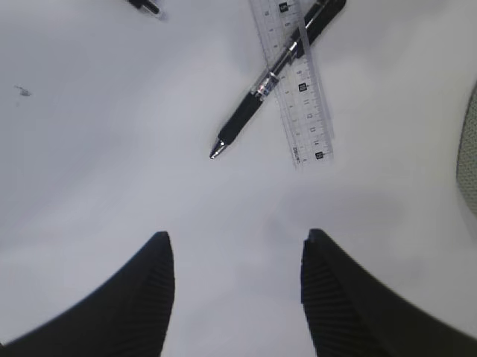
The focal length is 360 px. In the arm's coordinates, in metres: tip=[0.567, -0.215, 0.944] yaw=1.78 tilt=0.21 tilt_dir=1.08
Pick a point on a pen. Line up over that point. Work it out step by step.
Pen: pixel (256, 100)
Going straight down, the gripper lands at: (195, 86)
Error right in the picture ~ 0.040 m
Error up in the picture ~ -0.009 m
Picture right, in the arm's axes = (cos(yaw), sin(yaw)) = (cos(1.78), sin(1.78)) = (-0.208, 0.978)
Picture up, in the arm's axes = (-sin(yaw), cos(yaw)) = (-0.978, -0.208)
Move = error right * picture right + error up * picture up = 0.040 * (-0.208, 0.978) + (-0.009) * (-0.978, -0.208) = (0.000, 0.041) m
Target = tip + move = (0.567, -0.215) + (0.000, 0.041) = (0.567, -0.174) m
Distance to move = sqrt(0.000**2 + 0.041**2) = 0.041 m
Lined up before the move (within 0.02 m)? 0.041 >= 0.02, so no
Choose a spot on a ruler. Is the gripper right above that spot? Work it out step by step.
Ruler: pixel (299, 91)
Going straight down, the gripper lands at: (195, 86)
Error right in the picture ~ 0.069 m
Error up in the picture ~ -0.003 m
Picture right, in the arm's axes = (cos(yaw), sin(yaw)) = (cos(1.78), sin(1.78)) = (-0.208, 0.978)
Picture up, in the arm's axes = (-sin(yaw), cos(yaw)) = (-0.978, -0.208)
Move = error right * picture right + error up * picture up = 0.069 * (-0.208, 0.978) + (-0.003) * (-0.978, -0.208) = (-0.011, 0.068) m
Target = tip + move = (0.567, -0.215) + (-0.011, 0.068) = (0.556, -0.147) m
Distance to move = sqrt((-0.011)**2 + 0.068**2) = 0.069 m
Lined up (within 0.02 m)? 0.069 >= 0.02, so no
